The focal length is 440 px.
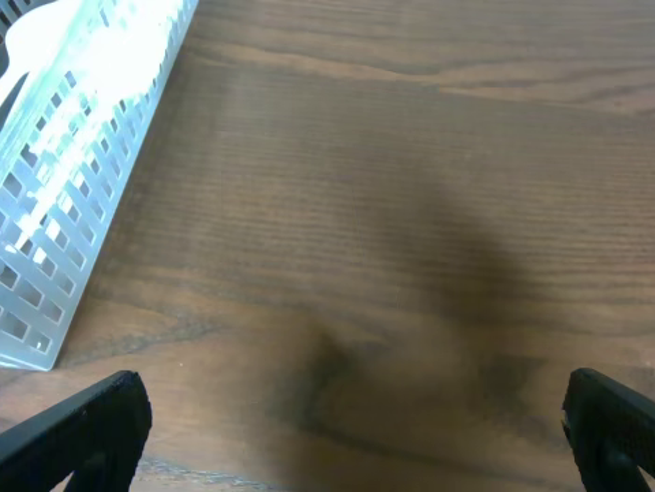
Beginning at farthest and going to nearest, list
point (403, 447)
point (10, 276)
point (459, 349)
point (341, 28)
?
point (341, 28)
point (459, 349)
point (403, 447)
point (10, 276)

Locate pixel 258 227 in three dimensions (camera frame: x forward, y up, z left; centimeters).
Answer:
(24.0, 1.0, 3.7)

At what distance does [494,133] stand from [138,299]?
23.1 centimetres

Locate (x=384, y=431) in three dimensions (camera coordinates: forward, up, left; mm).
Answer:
(193, -81, -25)

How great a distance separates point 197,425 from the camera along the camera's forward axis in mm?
192

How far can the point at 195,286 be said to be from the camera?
0.22 m

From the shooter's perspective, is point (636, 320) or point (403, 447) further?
point (636, 320)

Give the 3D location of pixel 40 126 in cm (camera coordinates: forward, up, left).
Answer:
(16.5, 4.3, 10.4)

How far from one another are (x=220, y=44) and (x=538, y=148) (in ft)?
0.74

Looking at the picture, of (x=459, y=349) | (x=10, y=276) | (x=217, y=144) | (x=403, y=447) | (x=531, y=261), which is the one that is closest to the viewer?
(x=10, y=276)

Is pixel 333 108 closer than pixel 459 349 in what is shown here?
No

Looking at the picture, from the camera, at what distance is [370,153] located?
0.27 meters

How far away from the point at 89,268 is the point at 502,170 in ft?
0.77

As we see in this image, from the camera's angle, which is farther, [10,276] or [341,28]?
[341,28]

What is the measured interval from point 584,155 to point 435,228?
120 mm

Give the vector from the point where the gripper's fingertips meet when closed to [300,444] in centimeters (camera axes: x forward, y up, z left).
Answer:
(9.5, -5.0, 1.5)

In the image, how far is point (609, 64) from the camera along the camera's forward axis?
320 millimetres

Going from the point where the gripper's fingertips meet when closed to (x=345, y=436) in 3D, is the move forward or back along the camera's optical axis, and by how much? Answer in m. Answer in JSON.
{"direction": "forward", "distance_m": 0.097}

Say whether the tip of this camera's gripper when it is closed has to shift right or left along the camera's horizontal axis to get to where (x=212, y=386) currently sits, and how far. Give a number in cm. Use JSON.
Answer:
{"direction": "left", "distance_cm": 5.5}

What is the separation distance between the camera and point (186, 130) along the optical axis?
0.27m

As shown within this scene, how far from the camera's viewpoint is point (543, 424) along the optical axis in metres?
0.20

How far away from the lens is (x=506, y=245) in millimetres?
240

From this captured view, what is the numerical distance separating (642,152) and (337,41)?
220mm

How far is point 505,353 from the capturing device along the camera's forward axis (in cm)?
21.1

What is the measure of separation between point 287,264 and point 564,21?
0.998ft

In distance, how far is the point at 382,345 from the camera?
21.1 centimetres

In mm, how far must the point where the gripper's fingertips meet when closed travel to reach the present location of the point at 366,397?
111
